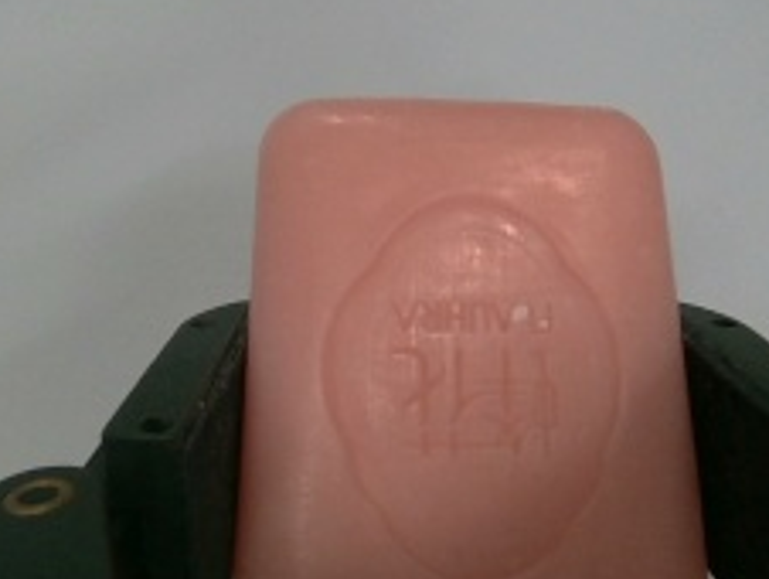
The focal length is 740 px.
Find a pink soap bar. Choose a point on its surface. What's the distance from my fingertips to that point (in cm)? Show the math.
Where the fingertips would meet: pixel (441, 362), depth ≈ 11.4 cm
Pink soap bar: pixel (474, 577), depth ≈ 7.5 cm
Ahead = object depth - fingertip depth = 7.5 - 11.4 = -3.9 cm
Right of the fingertips ≈ 0.0 cm
Down from the fingertips ≈ 1.9 cm
Total distance = √(ahead² + right² + down²) = √((-3.9)² + 0.0² + 1.9²) = 4.3 cm
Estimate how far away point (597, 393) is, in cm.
8.0
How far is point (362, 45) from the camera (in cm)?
16.9
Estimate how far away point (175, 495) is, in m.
0.068
